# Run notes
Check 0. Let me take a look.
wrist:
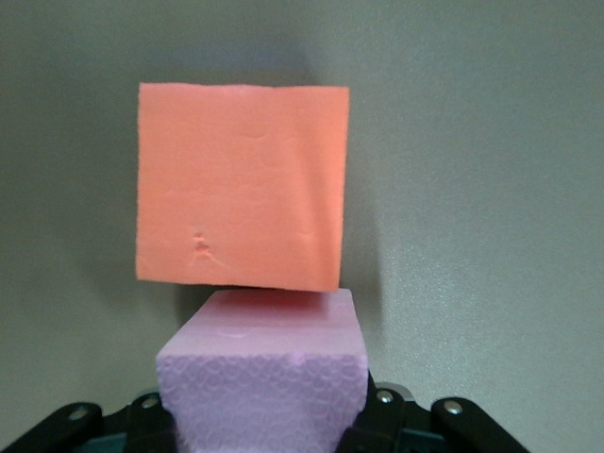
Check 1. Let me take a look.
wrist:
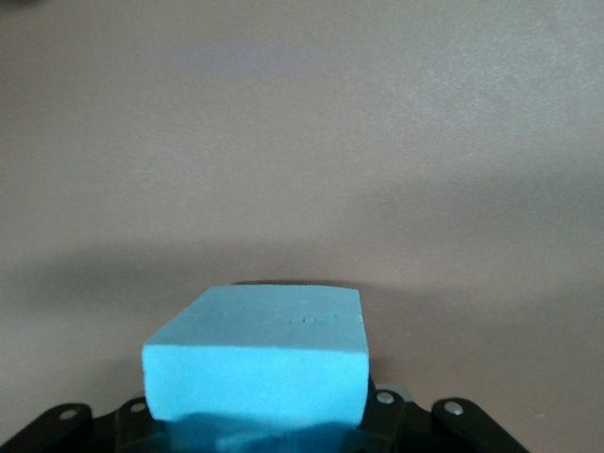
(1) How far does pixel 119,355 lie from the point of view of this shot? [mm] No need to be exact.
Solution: 175
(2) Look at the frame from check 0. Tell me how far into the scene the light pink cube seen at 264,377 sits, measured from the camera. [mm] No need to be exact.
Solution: 99
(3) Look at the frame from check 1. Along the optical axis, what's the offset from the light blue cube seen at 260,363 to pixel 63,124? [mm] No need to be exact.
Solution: 69
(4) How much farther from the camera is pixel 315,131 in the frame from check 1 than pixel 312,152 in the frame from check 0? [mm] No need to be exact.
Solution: 50
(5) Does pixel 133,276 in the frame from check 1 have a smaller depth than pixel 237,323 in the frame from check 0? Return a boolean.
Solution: False
